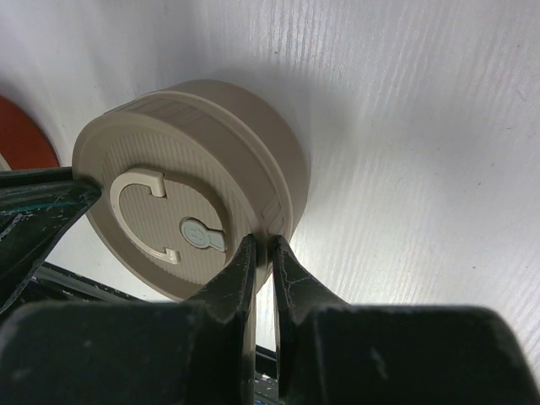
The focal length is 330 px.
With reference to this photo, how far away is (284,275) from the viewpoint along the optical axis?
0.096 m

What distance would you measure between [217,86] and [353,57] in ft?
0.229

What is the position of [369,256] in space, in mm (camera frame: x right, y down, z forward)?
(63, 33, 208)

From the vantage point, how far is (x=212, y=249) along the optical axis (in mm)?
159

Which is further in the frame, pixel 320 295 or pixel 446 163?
pixel 446 163

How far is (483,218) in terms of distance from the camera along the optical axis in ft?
0.551

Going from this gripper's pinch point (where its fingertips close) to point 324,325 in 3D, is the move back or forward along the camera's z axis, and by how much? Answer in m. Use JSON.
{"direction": "back", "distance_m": 0.115}

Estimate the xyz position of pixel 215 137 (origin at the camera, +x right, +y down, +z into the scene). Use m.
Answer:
(-0.022, -0.027, 0.134)

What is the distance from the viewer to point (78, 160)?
0.163 metres

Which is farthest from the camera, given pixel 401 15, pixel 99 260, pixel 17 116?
pixel 99 260

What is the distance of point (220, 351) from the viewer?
49 millimetres

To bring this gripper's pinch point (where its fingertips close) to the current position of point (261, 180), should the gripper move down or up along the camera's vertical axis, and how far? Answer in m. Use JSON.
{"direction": "up", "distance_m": 0.026}

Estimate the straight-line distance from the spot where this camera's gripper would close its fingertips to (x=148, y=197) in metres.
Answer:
0.061

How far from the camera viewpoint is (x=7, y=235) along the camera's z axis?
0.495 feet

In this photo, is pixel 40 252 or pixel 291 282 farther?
pixel 40 252

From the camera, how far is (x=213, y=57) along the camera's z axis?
7.08 inches

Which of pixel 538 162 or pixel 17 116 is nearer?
pixel 538 162

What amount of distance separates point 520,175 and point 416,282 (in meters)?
0.085

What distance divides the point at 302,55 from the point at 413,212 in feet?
0.335

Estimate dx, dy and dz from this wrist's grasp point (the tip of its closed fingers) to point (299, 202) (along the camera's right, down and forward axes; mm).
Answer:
(18, -17, 29)

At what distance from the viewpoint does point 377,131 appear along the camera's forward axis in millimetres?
166

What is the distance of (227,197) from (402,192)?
0.097 metres

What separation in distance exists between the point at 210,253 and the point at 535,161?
0.155 metres

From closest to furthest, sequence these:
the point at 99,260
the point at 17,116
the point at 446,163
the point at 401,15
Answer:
the point at 401,15 < the point at 446,163 < the point at 17,116 < the point at 99,260

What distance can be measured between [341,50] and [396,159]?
0.060 metres

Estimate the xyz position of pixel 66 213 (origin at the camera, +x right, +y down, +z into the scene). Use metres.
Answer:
(-0.105, 0.005, 0.168)

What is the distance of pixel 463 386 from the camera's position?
29 mm
